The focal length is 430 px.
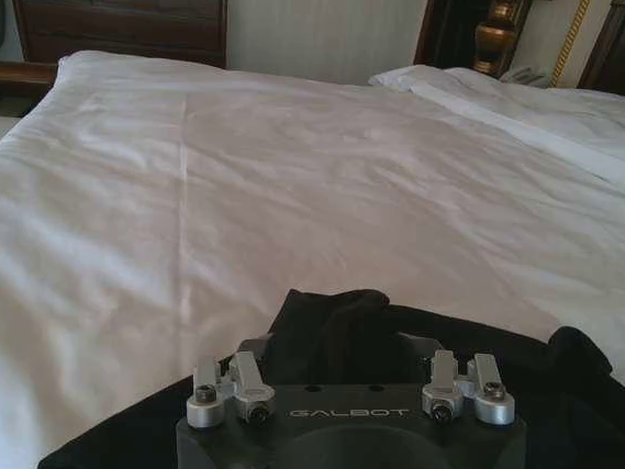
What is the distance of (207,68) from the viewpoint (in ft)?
4.291

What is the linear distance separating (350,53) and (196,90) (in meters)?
2.655

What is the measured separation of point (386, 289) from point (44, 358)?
0.312 meters

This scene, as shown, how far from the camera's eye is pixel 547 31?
2.250 metres

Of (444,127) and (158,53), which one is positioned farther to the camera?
(158,53)

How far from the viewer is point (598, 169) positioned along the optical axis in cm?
93.2

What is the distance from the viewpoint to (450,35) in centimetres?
333.1

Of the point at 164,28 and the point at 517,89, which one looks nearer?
the point at 517,89

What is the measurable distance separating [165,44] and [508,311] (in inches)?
107.40

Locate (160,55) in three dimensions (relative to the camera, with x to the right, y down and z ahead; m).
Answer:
(-0.926, -1.093, 2.656)

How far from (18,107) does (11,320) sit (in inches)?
112.07

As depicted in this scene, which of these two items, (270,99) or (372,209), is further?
(270,99)

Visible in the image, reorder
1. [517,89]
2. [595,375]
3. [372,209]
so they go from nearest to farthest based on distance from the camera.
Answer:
[595,375] → [372,209] → [517,89]

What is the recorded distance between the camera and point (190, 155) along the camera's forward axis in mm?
686

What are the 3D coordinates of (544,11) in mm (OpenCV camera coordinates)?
(1206, -1161, 2269)

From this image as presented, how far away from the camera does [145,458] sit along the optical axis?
0.219m

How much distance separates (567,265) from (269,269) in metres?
0.409

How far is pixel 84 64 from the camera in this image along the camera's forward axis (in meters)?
1.205

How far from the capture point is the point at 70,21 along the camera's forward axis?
2.455m

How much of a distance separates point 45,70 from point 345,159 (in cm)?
107.5

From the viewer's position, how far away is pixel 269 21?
3.161 m

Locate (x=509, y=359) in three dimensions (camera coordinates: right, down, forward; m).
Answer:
(0.157, 0.100, 0.340)

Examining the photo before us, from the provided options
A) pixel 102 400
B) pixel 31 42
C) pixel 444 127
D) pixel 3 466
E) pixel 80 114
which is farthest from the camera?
pixel 31 42
